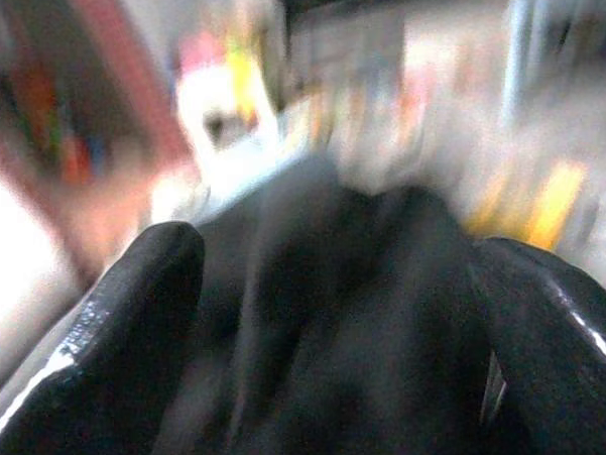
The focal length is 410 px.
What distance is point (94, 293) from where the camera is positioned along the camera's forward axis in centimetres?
6.9

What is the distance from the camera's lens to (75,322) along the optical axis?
0.06m

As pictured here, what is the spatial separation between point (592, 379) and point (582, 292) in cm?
1.4

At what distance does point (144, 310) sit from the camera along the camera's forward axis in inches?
2.75

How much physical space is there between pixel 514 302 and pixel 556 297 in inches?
0.45

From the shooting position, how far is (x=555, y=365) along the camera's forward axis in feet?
0.22

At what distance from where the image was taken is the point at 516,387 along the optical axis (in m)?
0.08

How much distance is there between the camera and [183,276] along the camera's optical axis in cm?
8.8

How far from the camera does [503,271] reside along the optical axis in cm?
8.3

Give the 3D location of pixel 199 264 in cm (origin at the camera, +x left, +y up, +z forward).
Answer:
(2.5, -0.9, 10.0)

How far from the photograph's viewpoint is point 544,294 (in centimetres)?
7.0

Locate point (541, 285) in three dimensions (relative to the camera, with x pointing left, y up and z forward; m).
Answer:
(-0.042, -0.010, 0.071)

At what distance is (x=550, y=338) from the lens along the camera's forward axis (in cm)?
6.8

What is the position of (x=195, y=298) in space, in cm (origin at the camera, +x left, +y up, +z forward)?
(2.6, -1.7, 9.8)

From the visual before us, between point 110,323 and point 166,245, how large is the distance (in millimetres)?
25
